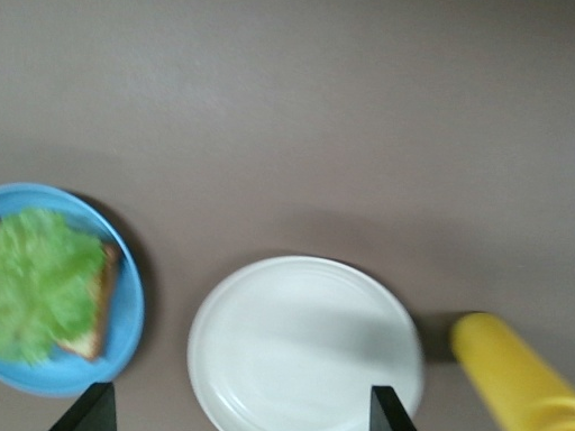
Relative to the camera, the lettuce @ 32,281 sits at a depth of 14.5 inches.
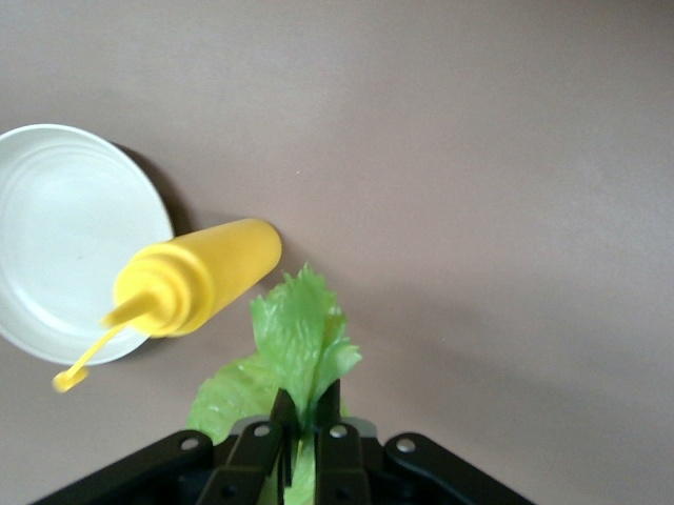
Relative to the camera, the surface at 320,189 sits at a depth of 12.4 inches.
